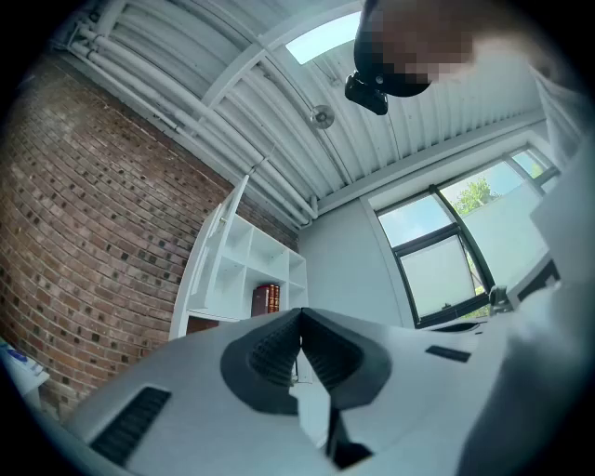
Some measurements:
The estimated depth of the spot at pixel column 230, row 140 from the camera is 117.8 cm.
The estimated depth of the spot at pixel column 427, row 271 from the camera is 116.3 cm.
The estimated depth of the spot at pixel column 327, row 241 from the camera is 177.7 cm.
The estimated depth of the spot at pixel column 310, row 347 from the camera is 9.4 cm.
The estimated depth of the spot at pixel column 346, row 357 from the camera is 6.1 cm.
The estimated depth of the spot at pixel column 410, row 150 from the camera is 135.5 cm.
